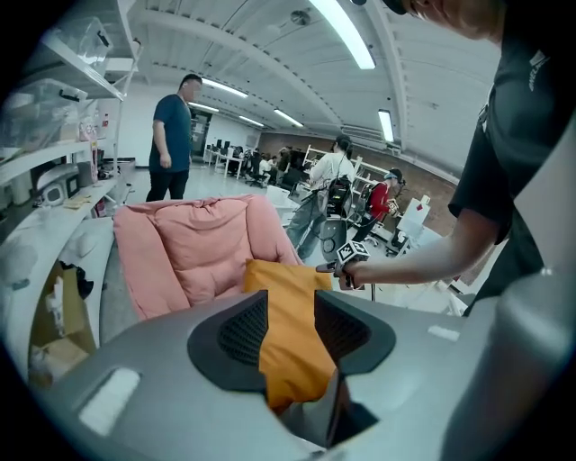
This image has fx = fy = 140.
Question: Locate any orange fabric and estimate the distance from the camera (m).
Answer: [288, 334], 0.35 m

